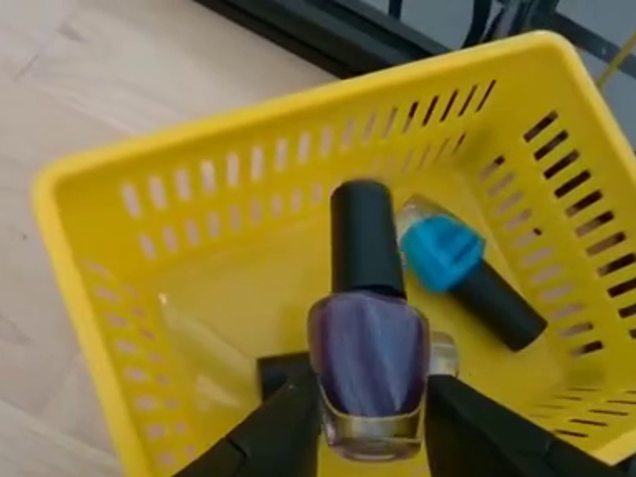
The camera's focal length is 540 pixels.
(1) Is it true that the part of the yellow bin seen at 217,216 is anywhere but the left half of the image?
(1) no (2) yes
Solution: (1) no
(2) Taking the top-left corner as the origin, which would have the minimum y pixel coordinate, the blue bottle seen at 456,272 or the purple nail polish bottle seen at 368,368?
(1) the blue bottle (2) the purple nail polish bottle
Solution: (1) the blue bottle
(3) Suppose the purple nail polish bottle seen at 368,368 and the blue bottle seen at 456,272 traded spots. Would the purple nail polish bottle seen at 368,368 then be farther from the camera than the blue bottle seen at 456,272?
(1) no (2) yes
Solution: (2) yes
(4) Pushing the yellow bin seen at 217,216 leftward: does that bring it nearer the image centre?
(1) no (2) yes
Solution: (1) no
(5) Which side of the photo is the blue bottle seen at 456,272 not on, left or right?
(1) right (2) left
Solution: (2) left
